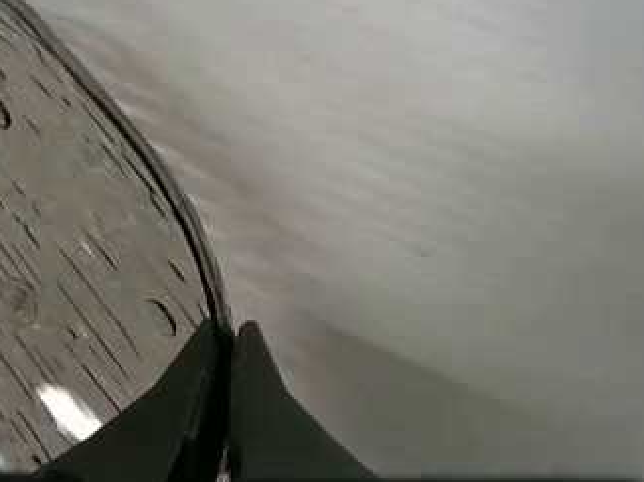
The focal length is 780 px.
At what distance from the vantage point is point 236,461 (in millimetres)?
82

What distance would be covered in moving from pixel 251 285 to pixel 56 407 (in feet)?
0.184

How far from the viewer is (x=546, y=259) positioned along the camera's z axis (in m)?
0.158

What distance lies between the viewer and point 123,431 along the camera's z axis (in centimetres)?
8.9

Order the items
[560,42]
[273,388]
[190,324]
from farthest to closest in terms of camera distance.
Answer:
[190,324] → [560,42] → [273,388]

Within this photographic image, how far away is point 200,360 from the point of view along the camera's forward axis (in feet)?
0.384

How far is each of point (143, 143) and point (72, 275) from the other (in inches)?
1.36

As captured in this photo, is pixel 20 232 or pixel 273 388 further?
pixel 20 232

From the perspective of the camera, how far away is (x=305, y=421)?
0.095 meters

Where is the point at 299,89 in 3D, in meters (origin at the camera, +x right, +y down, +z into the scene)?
(-0.005, -0.032, 0.165)

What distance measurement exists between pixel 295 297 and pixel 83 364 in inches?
2.04

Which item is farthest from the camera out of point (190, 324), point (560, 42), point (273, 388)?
point (190, 324)

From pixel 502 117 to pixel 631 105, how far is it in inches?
0.90

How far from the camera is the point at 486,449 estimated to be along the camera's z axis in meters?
0.172

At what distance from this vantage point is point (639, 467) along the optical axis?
0.163 meters

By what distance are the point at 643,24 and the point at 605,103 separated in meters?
0.015

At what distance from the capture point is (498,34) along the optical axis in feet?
0.493

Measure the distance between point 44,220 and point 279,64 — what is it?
6.4 cm

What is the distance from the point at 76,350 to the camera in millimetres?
177

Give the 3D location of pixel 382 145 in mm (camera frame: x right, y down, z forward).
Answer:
(12, -20, 163)

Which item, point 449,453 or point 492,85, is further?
point 449,453

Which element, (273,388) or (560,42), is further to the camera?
(560,42)

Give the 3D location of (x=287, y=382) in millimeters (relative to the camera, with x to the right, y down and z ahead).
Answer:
(-8, 34, 184)
